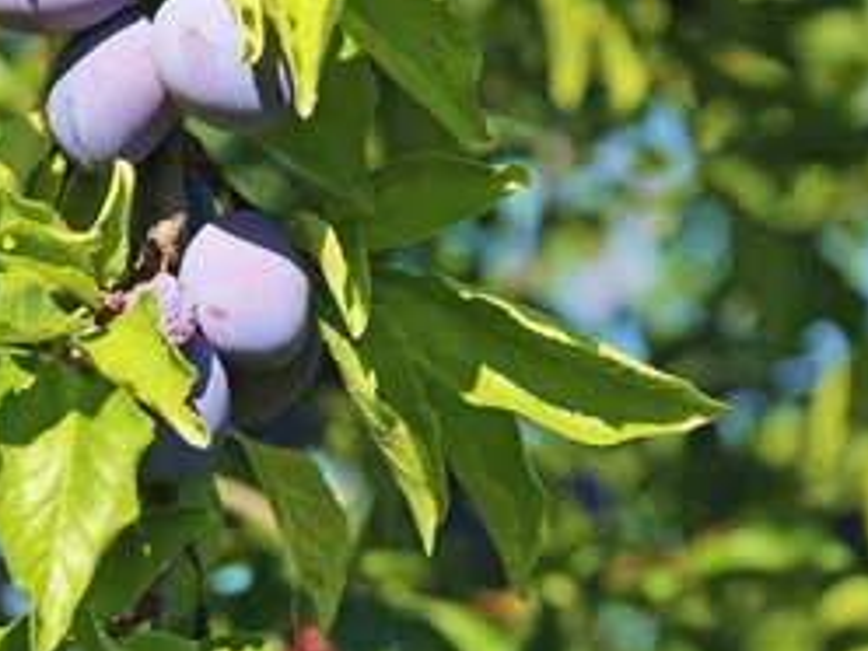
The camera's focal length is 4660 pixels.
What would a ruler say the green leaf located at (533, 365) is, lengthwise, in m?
Roughly 0.076 meters at its longest.
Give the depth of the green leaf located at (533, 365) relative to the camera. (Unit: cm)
Roughly 102.8 centimeters.
